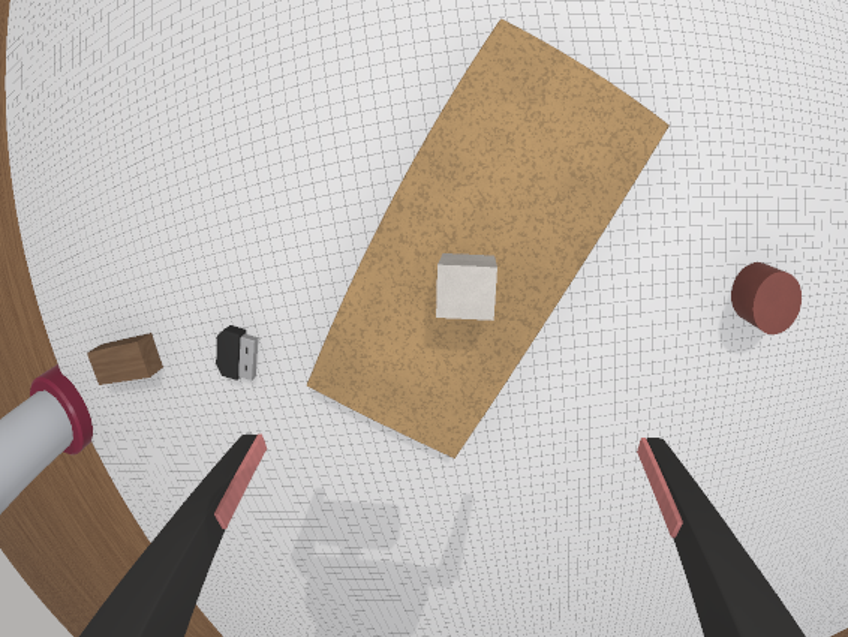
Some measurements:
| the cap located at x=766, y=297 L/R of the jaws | right |
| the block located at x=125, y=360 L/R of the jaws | left |
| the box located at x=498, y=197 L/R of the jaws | right |
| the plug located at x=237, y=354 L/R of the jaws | left |
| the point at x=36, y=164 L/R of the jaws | left |
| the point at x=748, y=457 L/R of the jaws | right |
